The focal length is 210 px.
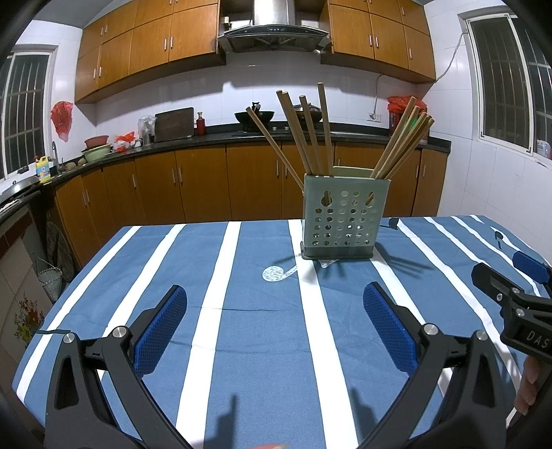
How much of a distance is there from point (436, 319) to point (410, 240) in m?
0.223

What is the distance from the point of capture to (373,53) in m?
1.210

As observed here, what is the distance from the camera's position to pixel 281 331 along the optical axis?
0.736 feet

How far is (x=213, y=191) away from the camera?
1492mm

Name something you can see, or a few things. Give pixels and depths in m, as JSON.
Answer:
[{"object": "blue-and-white striped tablecloth", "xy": [242, 332], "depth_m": 0.224}]

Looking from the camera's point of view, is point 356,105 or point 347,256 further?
point 356,105

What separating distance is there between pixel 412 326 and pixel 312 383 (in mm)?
149

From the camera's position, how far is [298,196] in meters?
1.547

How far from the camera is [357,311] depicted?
0.246 meters

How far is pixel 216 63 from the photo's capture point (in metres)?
1.439

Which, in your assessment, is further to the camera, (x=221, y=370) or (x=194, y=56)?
(x=194, y=56)

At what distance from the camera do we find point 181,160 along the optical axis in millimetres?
1371

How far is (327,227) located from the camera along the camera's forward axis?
32.9 centimetres

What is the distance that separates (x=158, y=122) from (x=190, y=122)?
349mm

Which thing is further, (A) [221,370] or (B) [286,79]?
(B) [286,79]

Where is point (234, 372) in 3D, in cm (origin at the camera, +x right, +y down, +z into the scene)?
(-4.1, 15.0, 17.4)

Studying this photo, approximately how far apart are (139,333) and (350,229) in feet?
1.044

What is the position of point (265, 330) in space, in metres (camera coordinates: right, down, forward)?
(-0.011, 0.124, 0.226)
